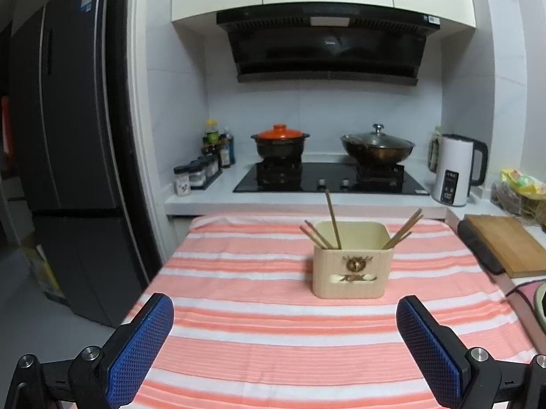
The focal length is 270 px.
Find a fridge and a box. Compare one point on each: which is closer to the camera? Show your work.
Fridge: at (73, 140), depth ≈ 79.0 cm
Box: at (356, 271), depth ≈ 50.1 cm
Compare the depths: 50.1 < 79.0
Closer to the camera: box
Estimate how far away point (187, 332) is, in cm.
45.9
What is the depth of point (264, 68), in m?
1.106
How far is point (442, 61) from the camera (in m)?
1.036
